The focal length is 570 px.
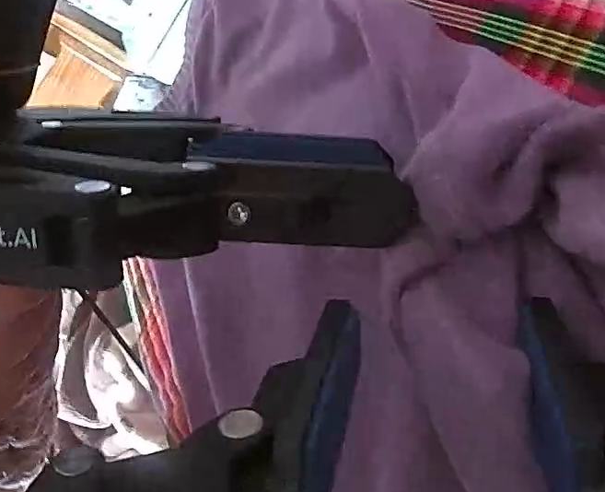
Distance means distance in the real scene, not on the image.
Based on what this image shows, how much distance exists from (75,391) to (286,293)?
3.397 feet

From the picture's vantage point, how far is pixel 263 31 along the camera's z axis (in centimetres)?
26.0

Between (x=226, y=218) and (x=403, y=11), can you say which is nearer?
(x=226, y=218)

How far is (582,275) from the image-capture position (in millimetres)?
109

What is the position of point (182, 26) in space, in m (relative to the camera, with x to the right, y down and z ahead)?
(-0.267, -0.442, 1.105)

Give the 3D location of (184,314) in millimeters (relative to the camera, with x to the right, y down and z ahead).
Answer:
(-54, 32, 254)

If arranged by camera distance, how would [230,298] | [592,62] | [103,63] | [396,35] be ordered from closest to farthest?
[592,62]
[396,35]
[230,298]
[103,63]

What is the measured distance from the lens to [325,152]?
143 mm

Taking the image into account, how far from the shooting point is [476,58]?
0.477ft

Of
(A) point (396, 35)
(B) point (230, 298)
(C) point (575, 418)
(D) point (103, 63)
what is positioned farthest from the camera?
(D) point (103, 63)

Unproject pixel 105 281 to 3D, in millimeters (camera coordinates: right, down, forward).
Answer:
(-38, 8, 105)

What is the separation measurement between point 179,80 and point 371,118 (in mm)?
183

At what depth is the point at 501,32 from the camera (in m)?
0.167

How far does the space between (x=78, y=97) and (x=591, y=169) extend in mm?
1474

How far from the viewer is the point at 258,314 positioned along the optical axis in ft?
0.645

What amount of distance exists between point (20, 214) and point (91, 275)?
0.018 metres

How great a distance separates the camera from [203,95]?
300 mm

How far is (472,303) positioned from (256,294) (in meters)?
0.094

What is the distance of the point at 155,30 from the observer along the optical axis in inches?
44.61

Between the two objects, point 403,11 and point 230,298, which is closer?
point 403,11

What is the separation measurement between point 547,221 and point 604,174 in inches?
0.68

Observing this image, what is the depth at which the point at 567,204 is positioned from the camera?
10.4cm

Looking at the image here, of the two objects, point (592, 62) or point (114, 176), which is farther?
point (592, 62)
